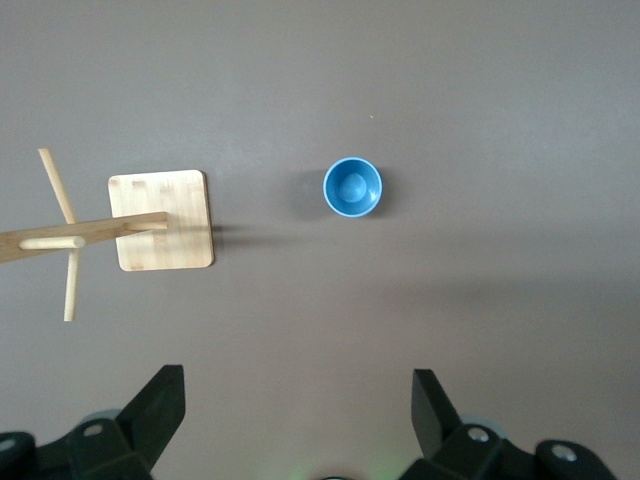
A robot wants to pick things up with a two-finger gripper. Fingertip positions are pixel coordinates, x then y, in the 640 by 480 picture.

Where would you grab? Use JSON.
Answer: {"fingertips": [[350, 155], [353, 218]]}

